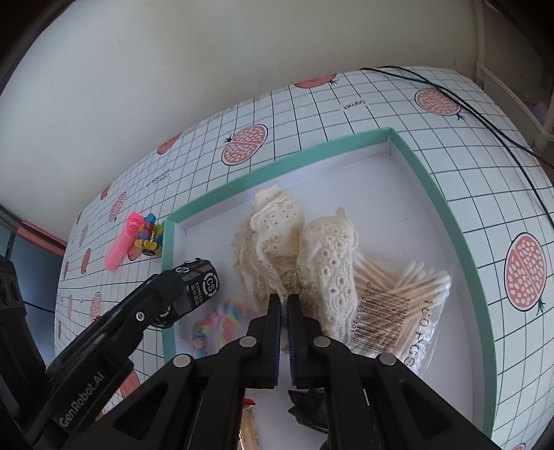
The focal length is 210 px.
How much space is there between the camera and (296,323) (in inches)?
3.64

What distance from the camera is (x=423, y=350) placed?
0.321ft

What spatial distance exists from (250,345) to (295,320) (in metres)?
0.028

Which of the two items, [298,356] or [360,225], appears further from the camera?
[360,225]

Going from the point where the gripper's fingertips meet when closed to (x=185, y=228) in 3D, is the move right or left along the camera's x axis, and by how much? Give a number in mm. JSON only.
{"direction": "left", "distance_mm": 118}

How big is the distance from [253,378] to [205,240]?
0.591ft

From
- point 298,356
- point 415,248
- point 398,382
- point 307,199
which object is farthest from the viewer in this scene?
point 307,199

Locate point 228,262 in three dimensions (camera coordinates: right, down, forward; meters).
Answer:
(-0.050, 0.025, 0.195)

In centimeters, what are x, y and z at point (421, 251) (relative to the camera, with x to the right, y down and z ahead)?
(10.3, 1.1, 13.1)

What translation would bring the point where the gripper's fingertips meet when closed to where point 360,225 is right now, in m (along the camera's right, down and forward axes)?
(0.061, -0.045, 0.028)

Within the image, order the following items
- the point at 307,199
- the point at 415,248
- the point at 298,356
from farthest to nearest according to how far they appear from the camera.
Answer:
the point at 307,199
the point at 415,248
the point at 298,356

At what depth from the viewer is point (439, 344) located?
0.097 meters

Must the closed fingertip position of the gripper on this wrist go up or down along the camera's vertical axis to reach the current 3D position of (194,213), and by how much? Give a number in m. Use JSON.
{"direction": "up", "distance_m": 0.063}

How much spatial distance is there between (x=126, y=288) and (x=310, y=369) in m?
0.324

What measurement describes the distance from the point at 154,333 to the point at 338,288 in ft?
0.745

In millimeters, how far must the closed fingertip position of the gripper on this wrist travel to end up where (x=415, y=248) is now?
102

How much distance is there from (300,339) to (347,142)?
0.168m

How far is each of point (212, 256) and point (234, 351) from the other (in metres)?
0.148

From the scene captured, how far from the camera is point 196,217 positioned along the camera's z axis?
0.230 metres

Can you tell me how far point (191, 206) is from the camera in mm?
221

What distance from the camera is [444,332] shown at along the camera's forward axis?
0.322ft

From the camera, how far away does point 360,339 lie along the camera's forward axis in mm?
119

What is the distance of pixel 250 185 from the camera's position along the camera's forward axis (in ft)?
0.676

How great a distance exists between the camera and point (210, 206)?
0.221 metres

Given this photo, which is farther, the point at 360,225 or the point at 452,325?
the point at 360,225

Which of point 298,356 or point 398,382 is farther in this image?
point 298,356

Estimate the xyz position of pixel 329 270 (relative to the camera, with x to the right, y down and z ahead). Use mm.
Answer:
(24, 17, 101)
